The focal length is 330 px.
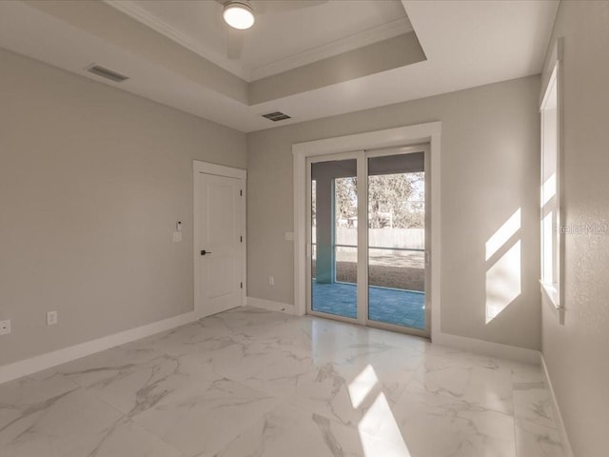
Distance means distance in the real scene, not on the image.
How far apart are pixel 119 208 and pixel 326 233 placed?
2.48m

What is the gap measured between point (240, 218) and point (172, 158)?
135 centimetres

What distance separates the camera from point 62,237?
3.01m

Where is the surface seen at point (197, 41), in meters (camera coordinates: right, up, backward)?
(-1.00, 1.75, -3.09)

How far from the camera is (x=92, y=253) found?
3.25 meters

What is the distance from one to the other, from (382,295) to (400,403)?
180 cm

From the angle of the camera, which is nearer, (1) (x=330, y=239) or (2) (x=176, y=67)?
(2) (x=176, y=67)

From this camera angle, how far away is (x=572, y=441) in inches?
68.0

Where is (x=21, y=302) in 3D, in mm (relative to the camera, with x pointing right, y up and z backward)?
(-2381, -620, -2770)

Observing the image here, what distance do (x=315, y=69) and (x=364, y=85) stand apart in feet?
1.74

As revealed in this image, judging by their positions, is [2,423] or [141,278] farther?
[141,278]

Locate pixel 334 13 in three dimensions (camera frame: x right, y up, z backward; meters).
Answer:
(0.25, 1.78, -2.73)

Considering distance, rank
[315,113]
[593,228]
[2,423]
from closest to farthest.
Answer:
[593,228] → [2,423] → [315,113]

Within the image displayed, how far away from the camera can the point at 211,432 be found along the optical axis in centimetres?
207

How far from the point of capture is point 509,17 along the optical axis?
222 cm

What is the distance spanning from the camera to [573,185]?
171cm

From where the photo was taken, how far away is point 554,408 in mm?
2242

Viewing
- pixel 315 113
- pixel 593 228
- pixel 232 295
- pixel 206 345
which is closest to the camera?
pixel 593 228

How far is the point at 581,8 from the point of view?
1.55 m

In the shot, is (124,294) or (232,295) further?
(232,295)

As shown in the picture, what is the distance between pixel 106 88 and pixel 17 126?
89cm

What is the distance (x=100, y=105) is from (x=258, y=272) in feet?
9.41

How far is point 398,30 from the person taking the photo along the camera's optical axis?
288cm
